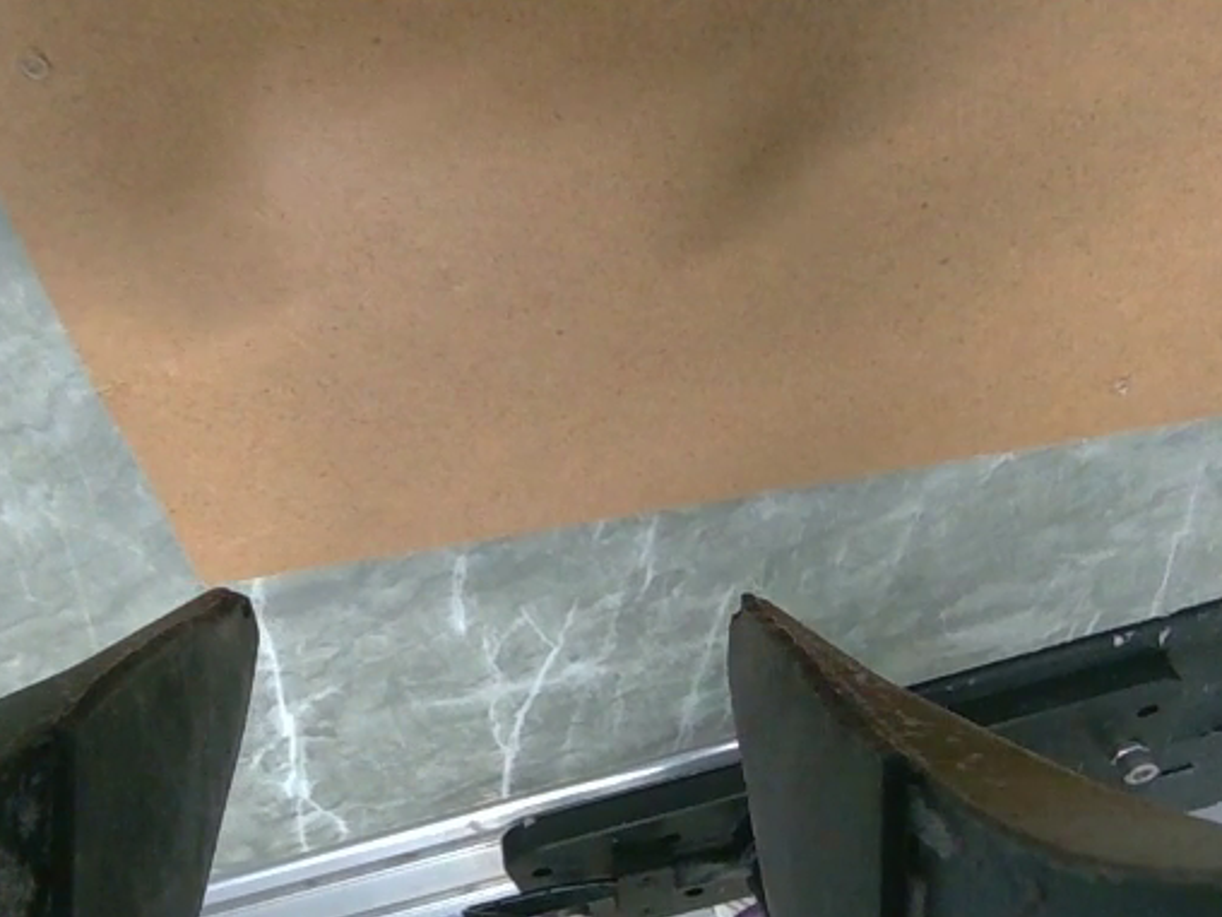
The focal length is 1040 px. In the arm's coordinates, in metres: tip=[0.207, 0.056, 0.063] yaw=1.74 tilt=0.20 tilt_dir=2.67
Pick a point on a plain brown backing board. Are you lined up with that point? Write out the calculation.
Plain brown backing board: pixel (556, 217)
Where the gripper would land: (462, 384)
Gap right in the image: about 0.017 m
Gap up in the image: about 0.033 m
Image right, in the arm's axes = (cos(yaw), sin(yaw)) = (cos(1.74), sin(1.74)) = (-0.168, 0.986)
Image up, in the arm's axes = (-sin(yaw), cos(yaw)) = (-0.986, -0.168)
Move = gap right * image right + gap up * image up = 0.017 * (-0.168, 0.986) + 0.033 * (-0.986, -0.168) = (-0.035, 0.011) m
Target = tip + move = (0.207, 0.056) + (-0.035, 0.011) = (0.172, 0.067) m
Length of the move = sqrt((-0.035)^2 + 0.011^2) = 0.037 m
Lined up (within 0.02 m)? 0.037 >= 0.02, so no
